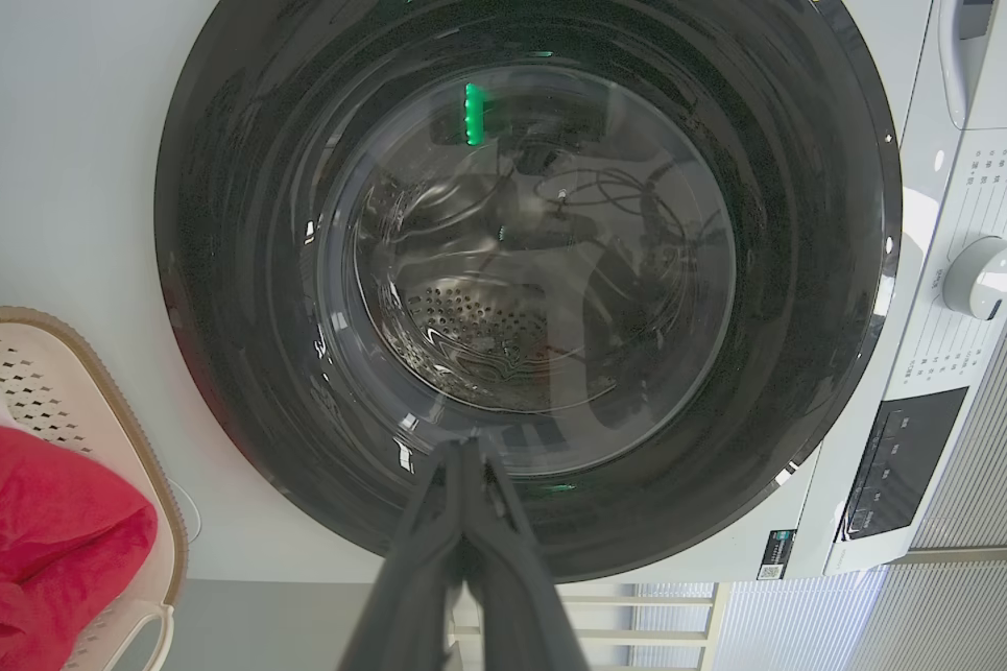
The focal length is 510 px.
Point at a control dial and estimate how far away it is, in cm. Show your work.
Position in the image: (991, 274)
Endpoints: (976, 318), (1002, 238)
Size in the image = sqrt((1002 - 976)^2 + (318 - 238)^2) = 84 px
True size: about 5.1 cm
Depth = focal length * true size / size in the image = 510 * 5.1 / 84 = 31.0 cm
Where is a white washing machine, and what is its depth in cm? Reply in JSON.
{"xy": [709, 248], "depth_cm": 32.9}
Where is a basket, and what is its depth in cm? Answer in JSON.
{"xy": [64, 398], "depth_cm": 38.2}
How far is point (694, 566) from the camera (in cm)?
45.0
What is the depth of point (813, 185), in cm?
28.1
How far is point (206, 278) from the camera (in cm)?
32.7
